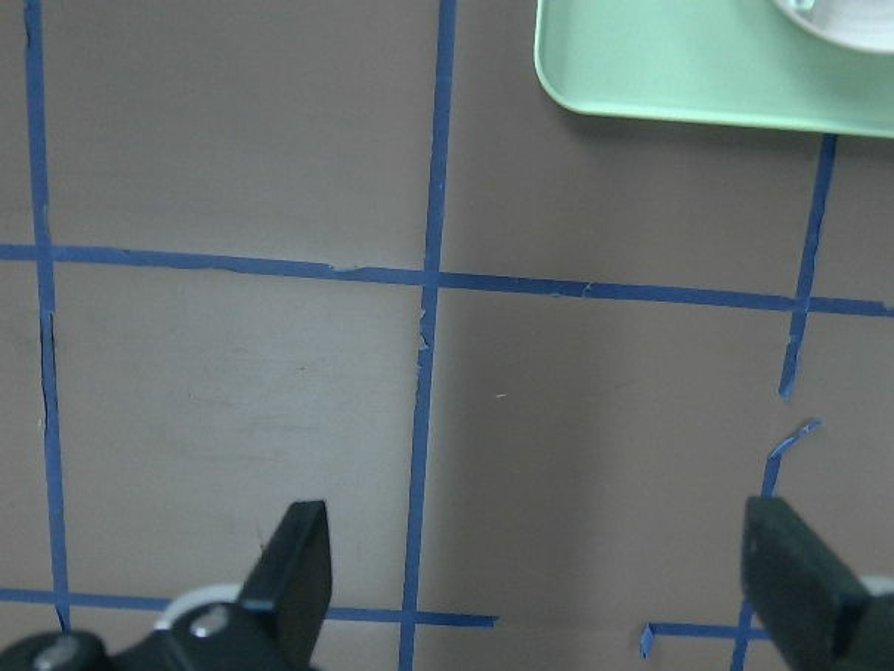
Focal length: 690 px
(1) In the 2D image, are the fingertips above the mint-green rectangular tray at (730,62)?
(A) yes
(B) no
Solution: B
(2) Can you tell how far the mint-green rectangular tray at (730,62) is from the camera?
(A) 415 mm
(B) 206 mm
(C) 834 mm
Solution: A
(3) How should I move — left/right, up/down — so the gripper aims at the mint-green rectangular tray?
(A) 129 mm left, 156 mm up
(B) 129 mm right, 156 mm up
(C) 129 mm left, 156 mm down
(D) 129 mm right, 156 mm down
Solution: B
